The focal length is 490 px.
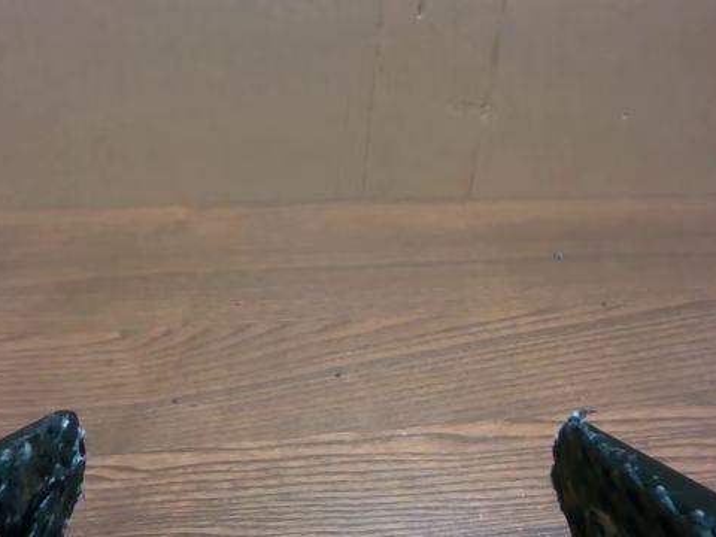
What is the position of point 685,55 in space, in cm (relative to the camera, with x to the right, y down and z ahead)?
(41.1, -26.8, 63.3)

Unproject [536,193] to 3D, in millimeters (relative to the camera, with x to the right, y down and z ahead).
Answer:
(245, -104, 687)

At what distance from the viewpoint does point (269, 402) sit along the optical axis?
32.5cm

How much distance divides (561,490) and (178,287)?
397 mm

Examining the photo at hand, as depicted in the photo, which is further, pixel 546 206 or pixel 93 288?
pixel 546 206

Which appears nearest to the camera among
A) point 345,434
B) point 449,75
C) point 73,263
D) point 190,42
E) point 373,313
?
point 345,434

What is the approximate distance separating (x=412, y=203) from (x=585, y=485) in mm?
566

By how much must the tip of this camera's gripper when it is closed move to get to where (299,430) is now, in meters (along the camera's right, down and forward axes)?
(-0.031, 0.069, 0.211)

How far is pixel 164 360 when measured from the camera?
0.351 m

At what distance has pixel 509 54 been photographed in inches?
23.17

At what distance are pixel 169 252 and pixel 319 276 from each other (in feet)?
0.528

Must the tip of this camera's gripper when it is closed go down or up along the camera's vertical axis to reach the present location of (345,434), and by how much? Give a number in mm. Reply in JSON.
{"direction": "down", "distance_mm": 71}

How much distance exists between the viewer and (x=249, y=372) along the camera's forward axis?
348 mm

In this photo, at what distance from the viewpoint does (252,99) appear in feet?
1.816

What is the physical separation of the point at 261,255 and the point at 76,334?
189mm

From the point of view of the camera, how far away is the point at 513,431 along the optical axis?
320mm

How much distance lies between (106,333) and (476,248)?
37.6 centimetres

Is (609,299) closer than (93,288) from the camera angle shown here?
No

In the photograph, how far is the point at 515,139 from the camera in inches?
25.29

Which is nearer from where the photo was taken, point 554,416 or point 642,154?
point 554,416

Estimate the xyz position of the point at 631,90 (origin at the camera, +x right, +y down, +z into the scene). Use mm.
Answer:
(350, -229, 641)

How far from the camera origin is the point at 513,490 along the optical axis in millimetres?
282

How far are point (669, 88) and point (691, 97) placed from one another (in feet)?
0.127

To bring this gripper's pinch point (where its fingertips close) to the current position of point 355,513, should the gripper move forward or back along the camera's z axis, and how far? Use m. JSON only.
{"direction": "forward", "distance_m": 0.165}

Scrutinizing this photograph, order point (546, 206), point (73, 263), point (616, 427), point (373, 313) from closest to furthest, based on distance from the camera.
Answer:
point (616, 427) < point (373, 313) < point (73, 263) < point (546, 206)

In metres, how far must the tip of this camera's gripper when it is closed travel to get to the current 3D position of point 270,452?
0.214

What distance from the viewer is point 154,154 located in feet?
1.836
